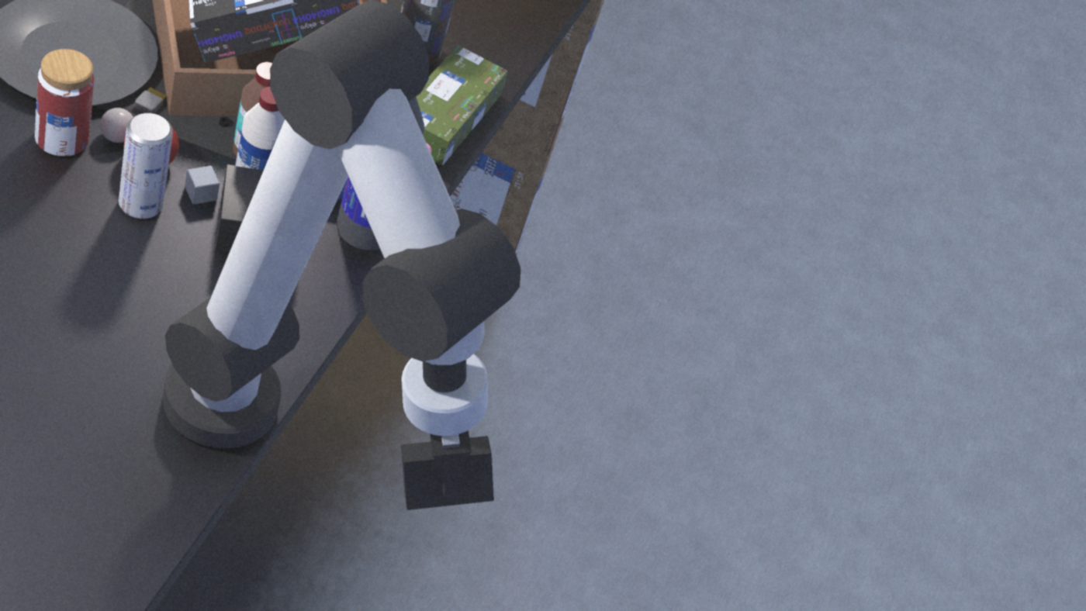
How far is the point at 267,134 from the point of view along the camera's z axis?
2.257 metres

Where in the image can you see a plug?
[150, 101]

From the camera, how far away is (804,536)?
315.4 cm

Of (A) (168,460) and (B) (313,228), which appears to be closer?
(B) (313,228)

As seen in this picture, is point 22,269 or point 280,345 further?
point 22,269

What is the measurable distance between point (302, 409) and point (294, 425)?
0.038 meters

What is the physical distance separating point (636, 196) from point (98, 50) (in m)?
1.395

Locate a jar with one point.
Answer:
[63, 102]

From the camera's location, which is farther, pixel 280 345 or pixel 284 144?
pixel 280 345

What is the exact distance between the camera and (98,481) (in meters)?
2.014

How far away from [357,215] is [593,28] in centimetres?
74.8

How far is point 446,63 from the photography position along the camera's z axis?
2.524 metres

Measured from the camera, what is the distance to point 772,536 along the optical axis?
3138 millimetres

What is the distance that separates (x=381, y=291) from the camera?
165.9 cm

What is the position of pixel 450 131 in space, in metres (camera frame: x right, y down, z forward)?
(-0.121, -0.227, 2.439)

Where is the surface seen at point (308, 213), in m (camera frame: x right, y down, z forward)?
(-0.226, -0.088, 1.798)

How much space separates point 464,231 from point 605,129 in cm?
206.5

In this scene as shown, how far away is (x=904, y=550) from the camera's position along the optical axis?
3.188 metres

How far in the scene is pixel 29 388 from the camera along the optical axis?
207.1 cm
